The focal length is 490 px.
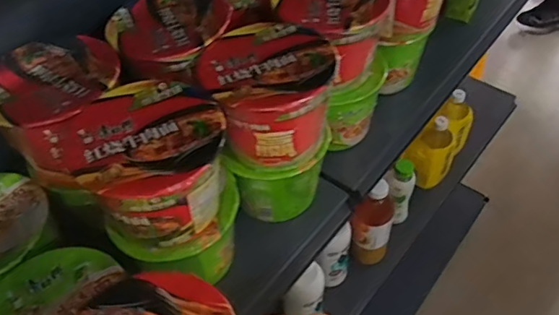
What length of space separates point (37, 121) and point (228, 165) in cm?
18.8

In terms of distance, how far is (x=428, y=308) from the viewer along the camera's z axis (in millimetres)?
1601

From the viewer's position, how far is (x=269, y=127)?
0.460 m

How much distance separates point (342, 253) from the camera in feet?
3.108

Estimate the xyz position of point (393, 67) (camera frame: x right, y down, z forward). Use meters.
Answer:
(0.159, -0.126, 0.687)

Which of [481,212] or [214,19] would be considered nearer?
[214,19]

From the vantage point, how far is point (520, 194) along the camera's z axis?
167.7cm

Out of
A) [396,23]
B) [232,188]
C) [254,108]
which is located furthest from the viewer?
[396,23]

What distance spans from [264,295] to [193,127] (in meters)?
0.350

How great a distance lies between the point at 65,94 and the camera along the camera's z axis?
458mm

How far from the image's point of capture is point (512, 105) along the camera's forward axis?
1.372 m

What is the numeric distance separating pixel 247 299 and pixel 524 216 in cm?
130.5

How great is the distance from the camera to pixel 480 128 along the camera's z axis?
55.28 inches

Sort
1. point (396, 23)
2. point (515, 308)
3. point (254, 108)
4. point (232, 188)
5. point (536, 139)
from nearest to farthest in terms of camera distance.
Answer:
point (254, 108)
point (232, 188)
point (396, 23)
point (515, 308)
point (536, 139)

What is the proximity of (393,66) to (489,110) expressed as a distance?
2.764 feet

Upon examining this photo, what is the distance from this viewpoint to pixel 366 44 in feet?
1.811

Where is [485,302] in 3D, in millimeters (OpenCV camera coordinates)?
(672, 472, 1602)

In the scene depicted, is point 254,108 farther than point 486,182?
No

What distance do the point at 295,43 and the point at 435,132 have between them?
0.688 metres

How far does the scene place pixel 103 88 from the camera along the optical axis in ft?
1.509

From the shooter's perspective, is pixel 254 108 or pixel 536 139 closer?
pixel 254 108

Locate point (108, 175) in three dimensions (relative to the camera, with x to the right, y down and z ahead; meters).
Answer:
(-0.135, 0.015, 0.389)

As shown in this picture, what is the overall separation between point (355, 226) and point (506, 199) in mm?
942
